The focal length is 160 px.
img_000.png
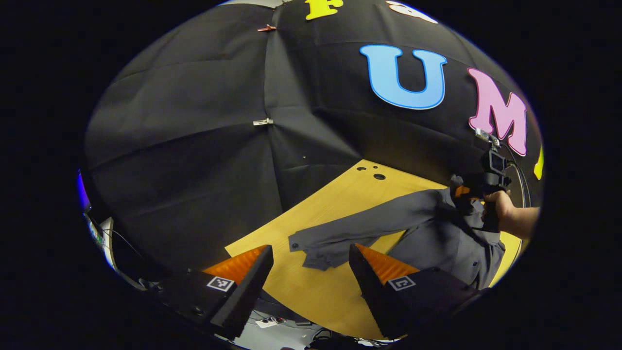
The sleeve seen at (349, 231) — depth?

36.3 centimeters

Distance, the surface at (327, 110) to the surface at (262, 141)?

35.3 centimeters

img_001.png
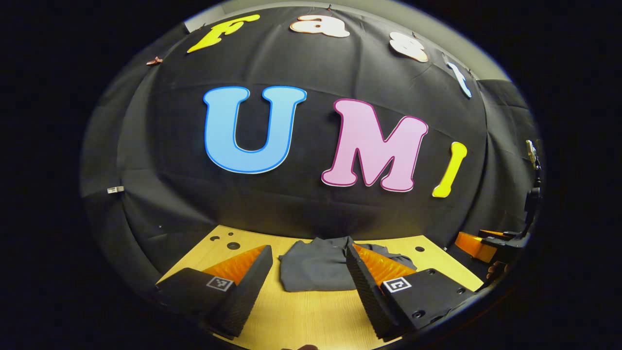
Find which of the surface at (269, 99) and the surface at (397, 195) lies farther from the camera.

the surface at (397, 195)

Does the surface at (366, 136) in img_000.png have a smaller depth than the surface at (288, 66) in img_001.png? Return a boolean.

false

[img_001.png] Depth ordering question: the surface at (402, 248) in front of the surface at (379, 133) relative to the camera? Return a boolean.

false

